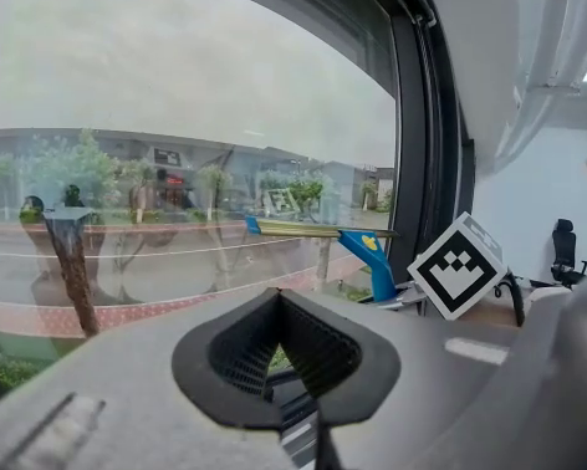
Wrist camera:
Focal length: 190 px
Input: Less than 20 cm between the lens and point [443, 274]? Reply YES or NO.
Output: YES
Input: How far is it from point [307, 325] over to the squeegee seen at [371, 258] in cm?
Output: 17.8 cm
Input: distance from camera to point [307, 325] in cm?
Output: 8.7 cm
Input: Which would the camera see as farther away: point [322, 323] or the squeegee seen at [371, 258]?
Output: the squeegee seen at [371, 258]
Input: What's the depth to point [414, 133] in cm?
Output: 32.3 cm
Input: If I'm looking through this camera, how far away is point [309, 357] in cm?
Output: 8.9 cm
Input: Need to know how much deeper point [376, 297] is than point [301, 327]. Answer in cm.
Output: 14.4 cm
